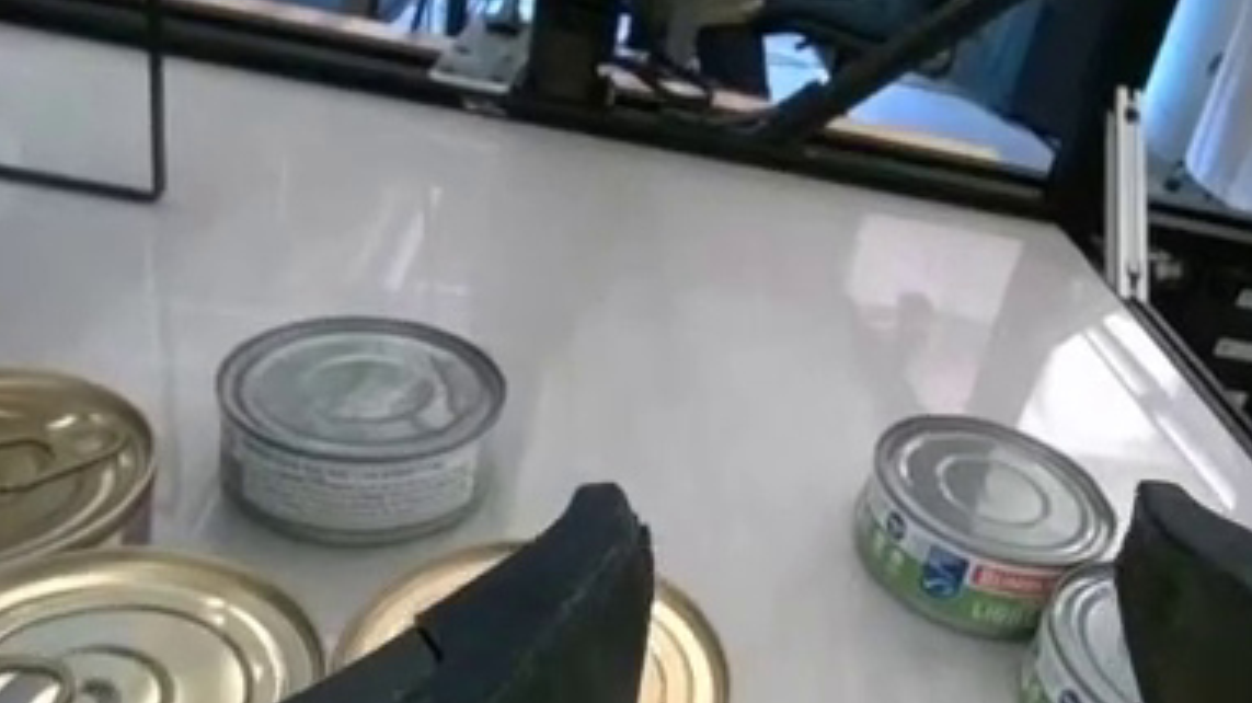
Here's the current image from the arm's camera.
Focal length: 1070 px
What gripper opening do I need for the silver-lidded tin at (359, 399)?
roughly 75 mm
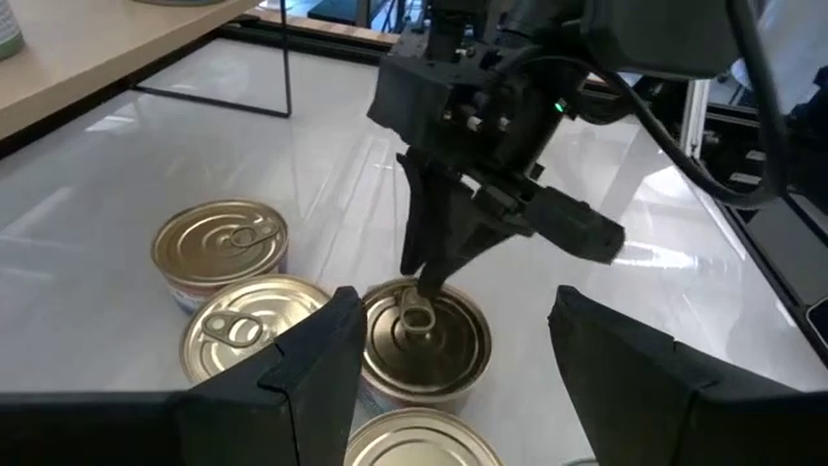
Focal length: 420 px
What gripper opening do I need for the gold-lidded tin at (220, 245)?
roughly 83 mm
